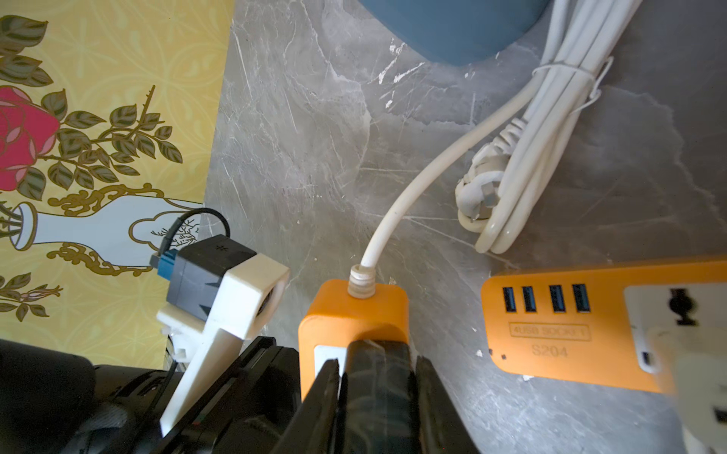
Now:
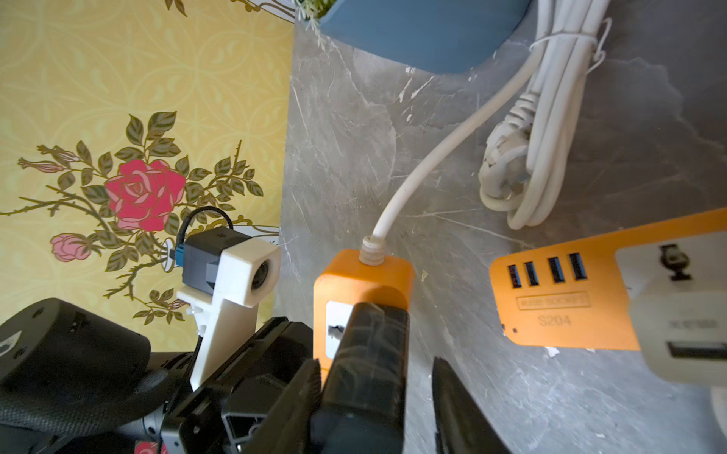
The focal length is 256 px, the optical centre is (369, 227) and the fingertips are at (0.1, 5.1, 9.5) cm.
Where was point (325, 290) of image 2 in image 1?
[312, 333]
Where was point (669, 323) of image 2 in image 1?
[719, 386]
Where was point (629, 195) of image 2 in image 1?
[621, 228]
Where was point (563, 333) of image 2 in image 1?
[558, 365]
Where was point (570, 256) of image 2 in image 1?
[574, 286]
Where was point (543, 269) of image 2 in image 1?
[543, 296]
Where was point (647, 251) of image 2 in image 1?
[657, 292]
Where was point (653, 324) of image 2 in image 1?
[703, 386]
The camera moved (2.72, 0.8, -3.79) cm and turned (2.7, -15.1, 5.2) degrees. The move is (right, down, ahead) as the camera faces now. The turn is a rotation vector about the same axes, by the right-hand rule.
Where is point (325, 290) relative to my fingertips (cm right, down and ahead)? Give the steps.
In image 1: (312, 333)
Lens distortion: small
Corrected for the turn = (312, 333) rotated by (-2.7, 15.1, -5.2) degrees = (390, 347)
Parallax in x = 390 - 325 = 65 px
Pixels from centre = 390 - 369 = 21 px
Depth = (focal length * move right - pixels from centre * move ahead) / parallax = (256 * 2.72 - 21 * (-3.79)) / 65 = (696.32 - (-79.59)) / 65 = 775.91 / 65 = 11.9 cm
Right of the camera ~ -2.1 cm
Down from the camera ~ 2.7 cm
From the fingertips = (right, down, depth) - fingertips = (-2.1, 2.7, 11.9) - (0.1, 5.1, 9.5) = (-2.2, -2.4, 2.4) cm
If I closed now, would that point be between the fingertips? no
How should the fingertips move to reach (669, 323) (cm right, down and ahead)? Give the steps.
In image 1: (719, 386)
Lens distortion: small
Corrected for the turn = (719, 386) rotated by (-2.7, 15.1, -5.2) degrees = (1093, 459)
Parallax in x = 1093 - 669 = 424 px
Pixels from centre = 1093 - 369 = 724 px
Depth = (focal length * move right - pixels from centre * move ahead) / parallax = (256 * 2.72 - 724 * (-3.79)) / 424 = (696.32 - (-2743.96)) / 424 = 3440.28 / 424 = 8.1 cm
Right of the camera ~ 9.6 cm
Down from the camera ~ 2.8 cm
From the fingertips = (right, down, depth) - fingertips = (9.6, 2.8, 8.1) - (0.1, 5.1, 9.5) = (9.5, -2.3, -1.4) cm
If I closed now, would that point be between the fingertips? no
